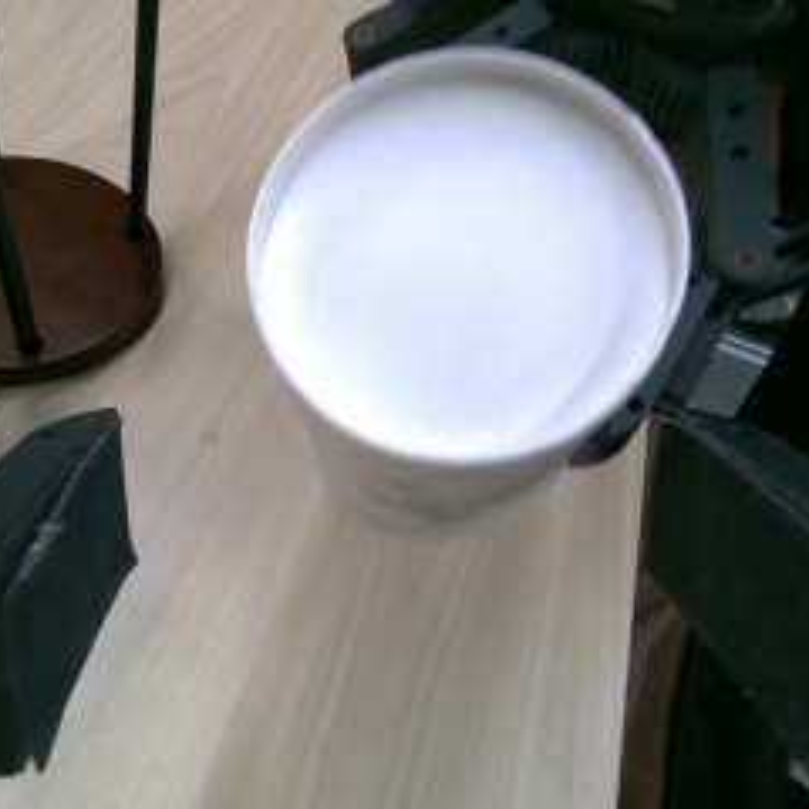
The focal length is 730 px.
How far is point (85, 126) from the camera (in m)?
0.329
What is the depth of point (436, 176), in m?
0.093
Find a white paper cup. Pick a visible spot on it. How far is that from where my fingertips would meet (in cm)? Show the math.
Where the fingertips would meet: at (379, 453), depth ~ 11.4 cm
White paper cup: at (466, 237), depth ~ 9.2 cm
Forward = object depth - fingertip depth = 9.2 - 11.4 = -2.2 cm
Right of the fingertips ~ 0.9 cm
Down from the fingertips ~ -2.8 cm
Total distance = sqrt(forward**2 + right**2 + down**2) = sqrt((-2.2)**2 + 0.9**2 + (-2.8)**2) = 3.7 cm
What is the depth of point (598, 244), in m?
0.089
